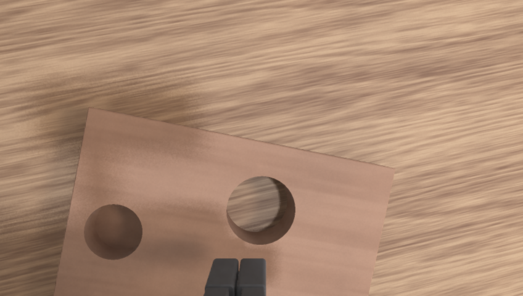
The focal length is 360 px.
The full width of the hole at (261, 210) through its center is 0.032 meters.
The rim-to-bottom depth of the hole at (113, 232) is 0.014 meters.
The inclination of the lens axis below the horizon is 83°.
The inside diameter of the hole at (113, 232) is 0.025 meters.
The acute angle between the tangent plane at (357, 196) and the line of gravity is 90°.
